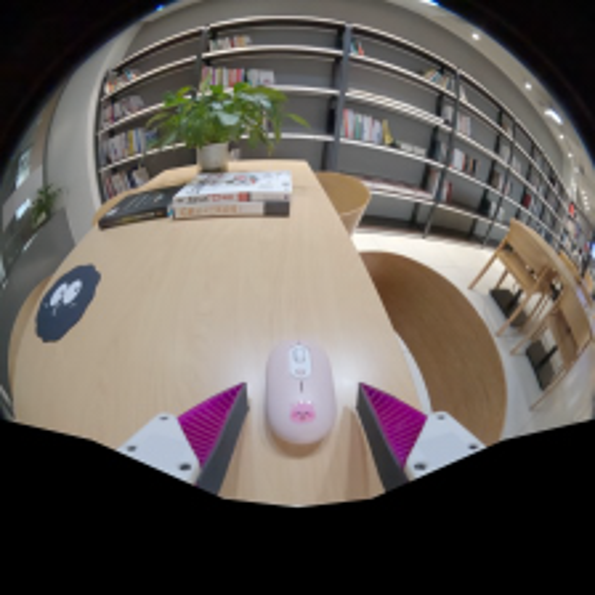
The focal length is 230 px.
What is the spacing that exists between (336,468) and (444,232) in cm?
285.3

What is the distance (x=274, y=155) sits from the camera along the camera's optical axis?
1.78 meters

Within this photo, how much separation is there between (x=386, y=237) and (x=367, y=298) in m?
2.00

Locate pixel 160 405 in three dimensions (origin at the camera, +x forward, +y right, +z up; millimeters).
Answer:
(178, -134, -106)

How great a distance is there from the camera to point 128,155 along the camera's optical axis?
4.468 feet

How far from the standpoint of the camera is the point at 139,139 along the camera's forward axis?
4.224 ft

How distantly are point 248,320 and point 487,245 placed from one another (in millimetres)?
3434

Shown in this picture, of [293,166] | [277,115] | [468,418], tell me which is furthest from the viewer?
[293,166]

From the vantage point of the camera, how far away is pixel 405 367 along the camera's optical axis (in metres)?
0.23

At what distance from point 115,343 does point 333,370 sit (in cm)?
26.4

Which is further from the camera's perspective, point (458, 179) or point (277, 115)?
point (458, 179)

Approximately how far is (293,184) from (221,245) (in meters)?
0.39

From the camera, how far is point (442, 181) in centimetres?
167.4

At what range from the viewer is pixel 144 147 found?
4.543 feet

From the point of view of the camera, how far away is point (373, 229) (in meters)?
2.08

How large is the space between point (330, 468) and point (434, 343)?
0.34 metres

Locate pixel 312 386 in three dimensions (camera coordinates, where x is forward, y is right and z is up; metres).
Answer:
(0.175, 0.011, -0.071)

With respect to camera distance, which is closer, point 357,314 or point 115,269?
point 357,314

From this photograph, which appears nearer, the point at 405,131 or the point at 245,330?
the point at 245,330

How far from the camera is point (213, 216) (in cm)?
46.0

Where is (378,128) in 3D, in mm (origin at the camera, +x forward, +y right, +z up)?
(1504, 687, 1435)

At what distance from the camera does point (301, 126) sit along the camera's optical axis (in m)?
1.62

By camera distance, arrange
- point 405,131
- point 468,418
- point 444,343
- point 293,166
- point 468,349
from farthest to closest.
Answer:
point 405,131 > point 293,166 > point 444,343 > point 468,349 > point 468,418
